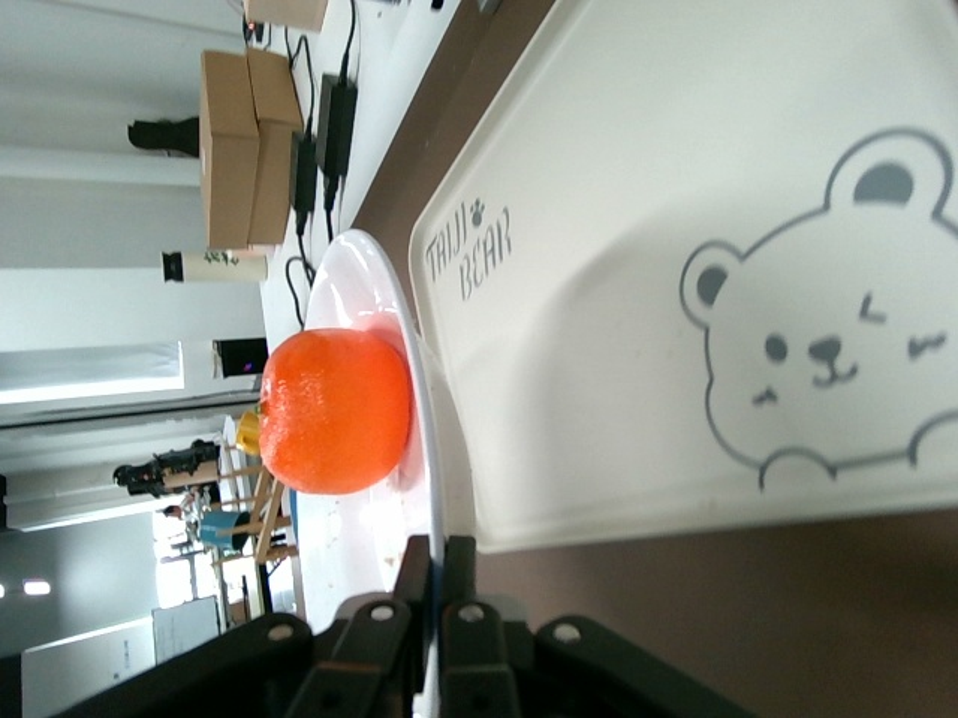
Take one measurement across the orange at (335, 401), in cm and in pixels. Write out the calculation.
Actual size ≈ 6.6 cm
Edge pixels: (335, 329), (335, 492)
Size in the image = 492 − 329 = 163 px
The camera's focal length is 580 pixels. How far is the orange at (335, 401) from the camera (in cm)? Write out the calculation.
Depth = focal length × actual size / size in the image = 580 × 6.6 / 163 = 23.5 cm
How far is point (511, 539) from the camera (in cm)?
39.2
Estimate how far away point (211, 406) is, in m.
1.25
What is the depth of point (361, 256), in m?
0.23
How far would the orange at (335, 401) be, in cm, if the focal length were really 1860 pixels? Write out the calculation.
Depth = focal length × actual size / size in the image = 1860 × 6.6 / 163 = 75.3 cm
